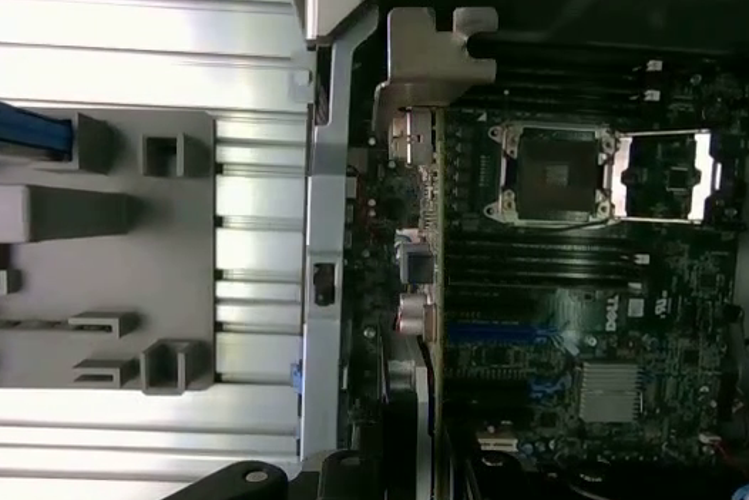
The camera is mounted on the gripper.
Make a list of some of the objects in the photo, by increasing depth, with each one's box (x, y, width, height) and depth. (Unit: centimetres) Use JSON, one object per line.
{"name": "gray plastic block", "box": [140, 132, 69, 46], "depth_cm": 37.3}
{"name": "gray plastic block", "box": [31, 113, 84, 62], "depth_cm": 38.5}
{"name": "gray plastic block", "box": [68, 312, 70, 27], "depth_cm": 39.3}
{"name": "gray plastic block", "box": [73, 358, 65, 31], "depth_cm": 39.6}
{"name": "gray plastic block", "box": [140, 340, 74, 55], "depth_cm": 40.1}
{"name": "metal CPU socket bracket", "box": [484, 121, 237, 104], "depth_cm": 40.5}
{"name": "black memory slot", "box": [447, 269, 184, 20], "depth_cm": 41.2}
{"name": "blue plastic part", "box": [446, 322, 115, 23], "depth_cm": 41.2}

